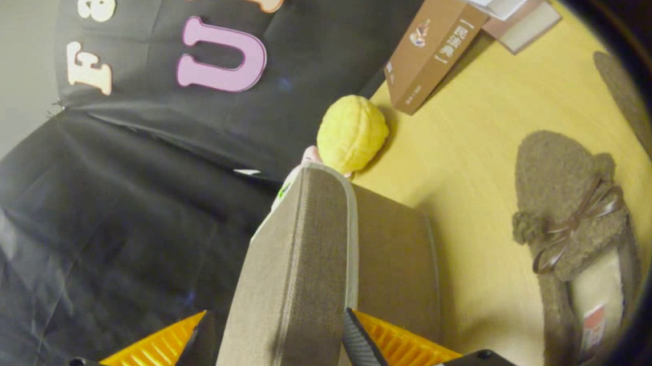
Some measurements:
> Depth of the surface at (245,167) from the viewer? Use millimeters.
1042
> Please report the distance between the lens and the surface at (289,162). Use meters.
1.047
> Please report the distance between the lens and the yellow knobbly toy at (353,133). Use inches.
17.6
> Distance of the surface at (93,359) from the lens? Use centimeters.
32.2
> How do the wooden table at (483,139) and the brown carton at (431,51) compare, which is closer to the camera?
wooden table
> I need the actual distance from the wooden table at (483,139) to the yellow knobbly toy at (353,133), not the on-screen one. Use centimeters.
22.6
